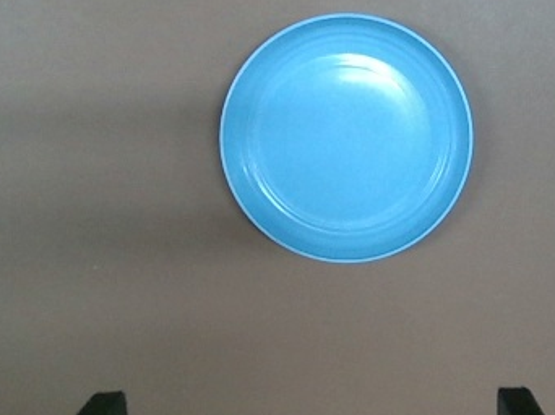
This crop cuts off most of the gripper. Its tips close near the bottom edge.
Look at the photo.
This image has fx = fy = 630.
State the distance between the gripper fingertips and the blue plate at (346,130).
35.5 centimetres
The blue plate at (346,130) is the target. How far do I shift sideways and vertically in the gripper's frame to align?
0.7 centimetres to the right, 5.1 centimetres up
